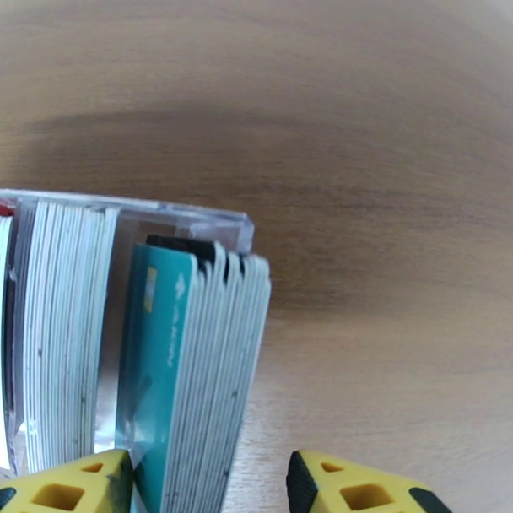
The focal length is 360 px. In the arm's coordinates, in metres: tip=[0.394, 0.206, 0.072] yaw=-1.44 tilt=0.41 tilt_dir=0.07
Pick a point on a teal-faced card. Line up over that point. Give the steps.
Teal-faced card: pixel (153, 370)
Spot straight below the gripper: (233, 454)
Gap right in the image: about -0.019 m
Gap up in the image: about 0.028 m
Image right, in the arm's axes = (cos(yaw), sin(yaw)) = (cos(-1.44), sin(-1.44)) = (0.130, -0.991)
Image up, in the arm's axes = (-sin(yaw), cos(yaw)) = (0.991, 0.130)
Move = gap right * image right + gap up * image up = -0.019 * (0.130, -0.991) + 0.028 * (0.991, 0.130) = (0.025, 0.022) m
Goal = tip + move = (0.394, 0.206) + (0.025, 0.022) = (0.419, 0.228) m
Length of the move = sqrt(0.025^2 + 0.022^2) = 0.033 m
Lined up to begin with (within 0.02 m)? 0.033 >= 0.02, so no
